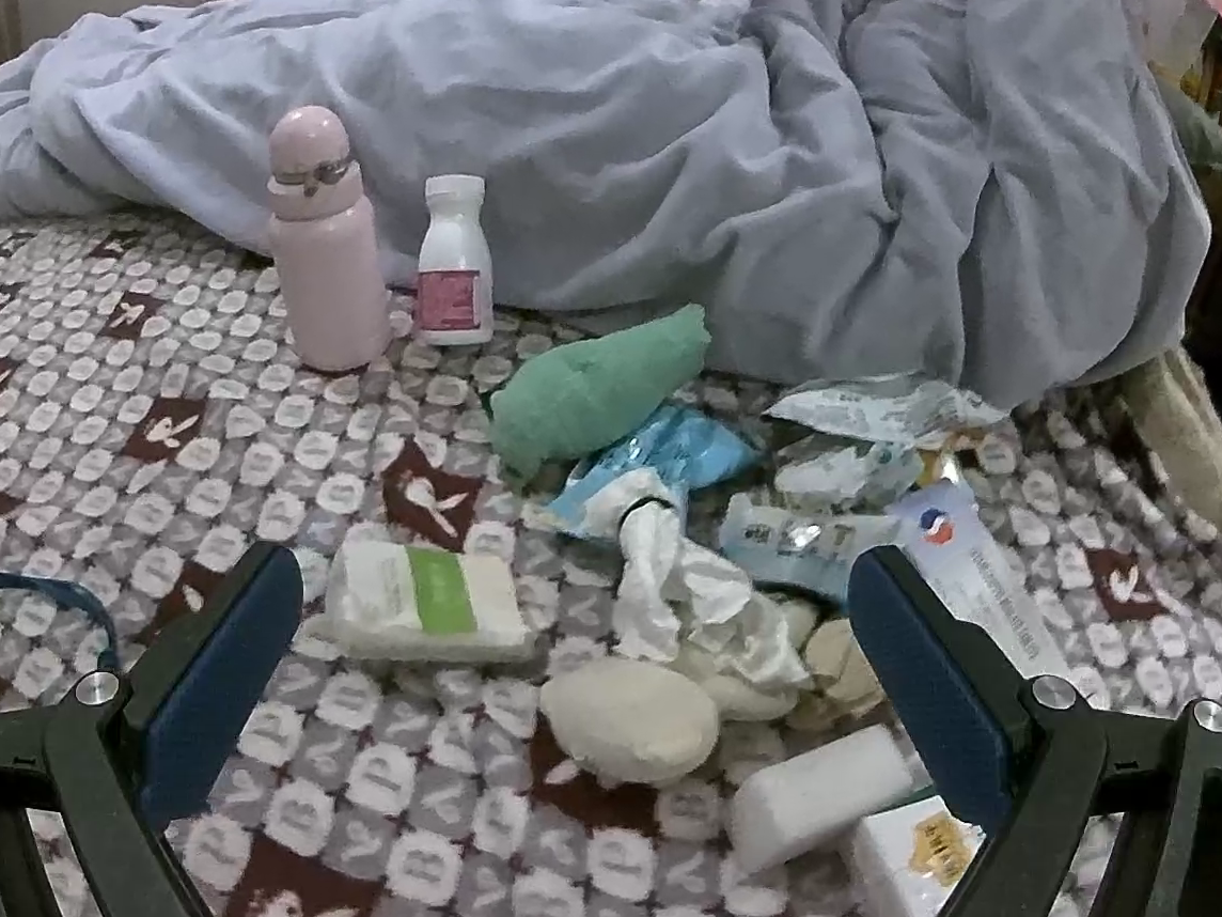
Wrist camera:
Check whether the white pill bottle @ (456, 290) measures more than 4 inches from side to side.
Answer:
Nope.
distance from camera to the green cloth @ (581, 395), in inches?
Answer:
It's 12.9 inches away.
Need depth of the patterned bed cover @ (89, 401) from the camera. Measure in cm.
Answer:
36.1 centimeters or so.
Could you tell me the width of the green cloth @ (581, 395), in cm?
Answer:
Looks like 5.3 centimeters.
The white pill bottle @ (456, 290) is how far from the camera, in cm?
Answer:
It's 40.3 centimeters away.
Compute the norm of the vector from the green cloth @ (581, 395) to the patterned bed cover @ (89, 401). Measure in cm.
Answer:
Roughly 33.7 centimeters in a straight line.
